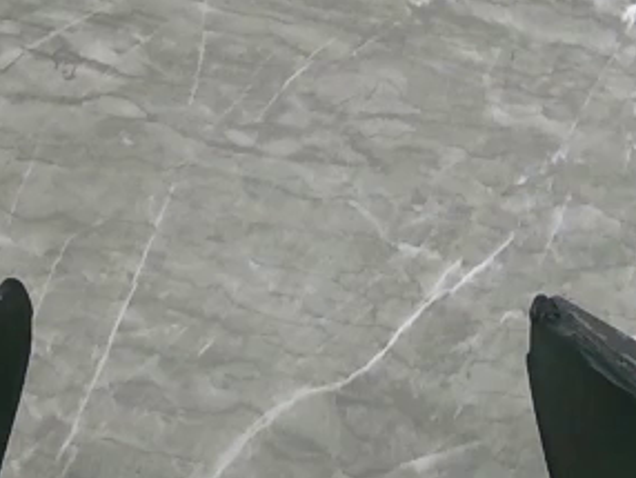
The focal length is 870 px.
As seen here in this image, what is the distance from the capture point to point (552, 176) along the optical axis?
297 mm

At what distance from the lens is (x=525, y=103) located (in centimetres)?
31.3

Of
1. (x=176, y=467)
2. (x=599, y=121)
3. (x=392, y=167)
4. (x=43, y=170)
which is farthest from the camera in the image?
(x=599, y=121)

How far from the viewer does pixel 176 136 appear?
10.99 inches

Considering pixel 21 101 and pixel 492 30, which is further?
pixel 492 30

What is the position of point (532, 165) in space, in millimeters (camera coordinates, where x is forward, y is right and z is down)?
(298, 73, -25)

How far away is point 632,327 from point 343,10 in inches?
6.01

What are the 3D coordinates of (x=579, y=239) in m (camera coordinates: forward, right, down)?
(0.284, 0.085, 0.000)

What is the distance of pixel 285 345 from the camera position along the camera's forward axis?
24.7cm

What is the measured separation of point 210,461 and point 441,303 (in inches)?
3.29

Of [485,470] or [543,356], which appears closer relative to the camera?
[543,356]

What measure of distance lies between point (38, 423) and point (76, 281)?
4.2 centimetres

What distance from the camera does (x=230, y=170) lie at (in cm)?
27.6

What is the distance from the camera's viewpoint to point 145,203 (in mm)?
264

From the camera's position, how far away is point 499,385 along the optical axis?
252 mm

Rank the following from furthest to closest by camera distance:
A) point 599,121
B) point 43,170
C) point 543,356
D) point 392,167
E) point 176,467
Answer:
point 599,121 > point 392,167 > point 43,170 > point 176,467 > point 543,356

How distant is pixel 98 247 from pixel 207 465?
0.07 metres

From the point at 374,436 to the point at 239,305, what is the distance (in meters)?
0.05

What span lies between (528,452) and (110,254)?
13.0 centimetres

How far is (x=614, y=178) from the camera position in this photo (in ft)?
0.99

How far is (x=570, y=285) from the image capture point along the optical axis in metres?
0.27

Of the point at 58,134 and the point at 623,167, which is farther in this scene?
the point at 623,167

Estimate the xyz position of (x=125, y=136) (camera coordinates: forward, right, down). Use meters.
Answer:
(0.276, -0.061, -0.033)
